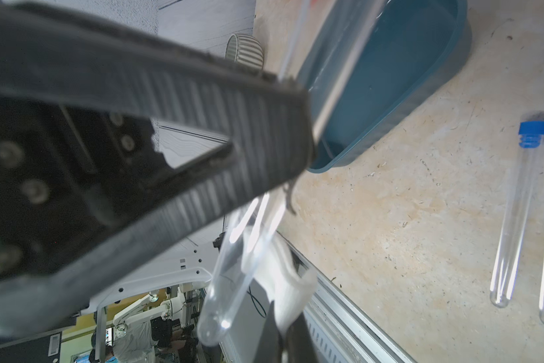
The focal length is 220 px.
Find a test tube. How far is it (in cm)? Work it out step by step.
Position in the image: (526, 167)
Opposite edges: (500, 307), (534, 121)
Size in pixels = √((534 - 500)² + (307 - 121)²) = 189 px
Actual size ≈ 16.1 cm
Distance from the camera = focal length × actual size / size in pixels = 220 × 16.1 / 189 = 18.7 cm
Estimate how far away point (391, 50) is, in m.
0.287
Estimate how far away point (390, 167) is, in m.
0.297
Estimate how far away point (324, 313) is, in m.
0.395
